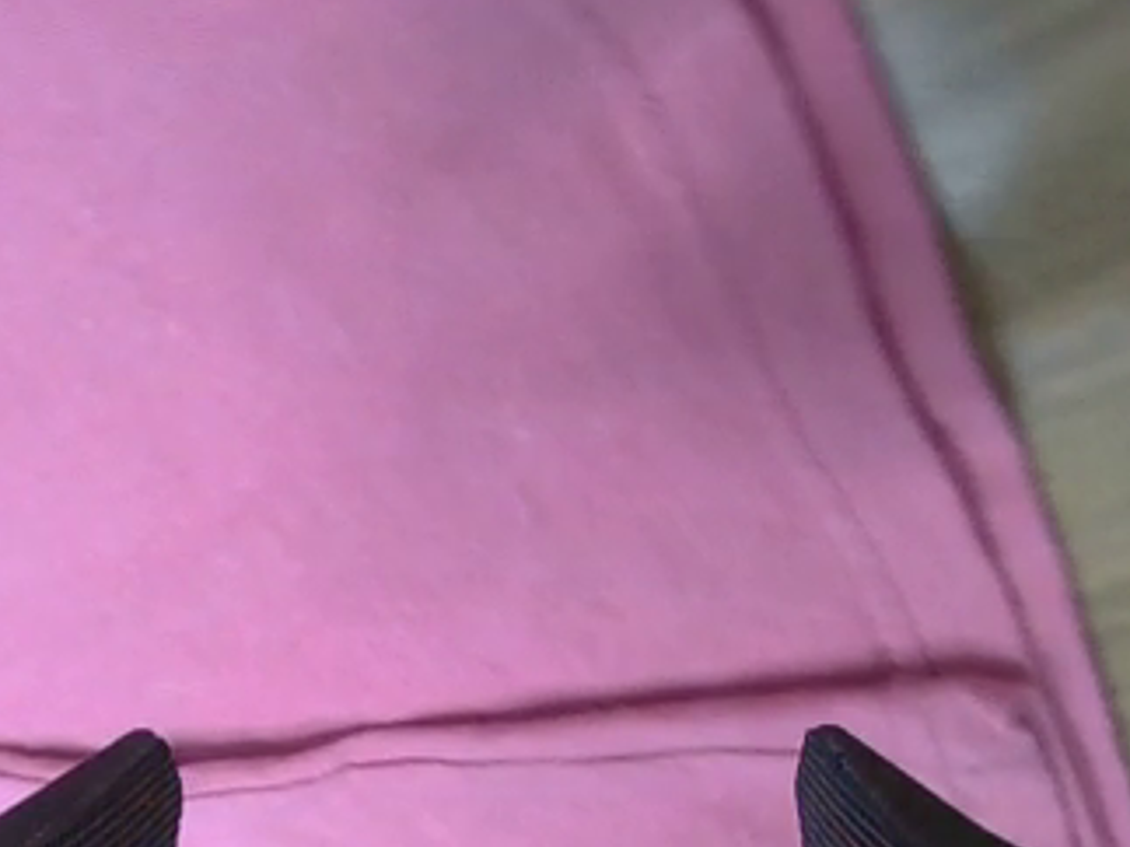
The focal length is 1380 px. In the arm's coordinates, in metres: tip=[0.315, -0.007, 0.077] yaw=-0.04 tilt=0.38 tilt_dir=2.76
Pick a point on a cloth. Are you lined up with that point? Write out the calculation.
Cloth: pixel (250, 243)
Spot straight below the gripper: (647, 424)
Gap right in the image ≈ -0.059 m
Gap up in the image ≈ 0.018 m
Image right, in the arm's axes = (cos(yaw), sin(yaw)) = (cos(-0.04), sin(-0.04)) = (0.999, -0.040)
Image up, in the arm's axes = (-sin(yaw), cos(yaw)) = (0.040, 0.999)
Move = gap right × image right + gap up × image up = -0.059 × (0.999, -0.040) + 0.018 × (0.040, 0.999) = (-0.058, 0.020) m
Goal = tip + move = (0.315, -0.007) + (-0.058, 0.020) = (0.257, 0.013) m
Distance to move = √((-0.058)² + 0.020²) = 0.061 m
Lined up (within 0.02 m)? 0.061 ≥ 0.02, so no
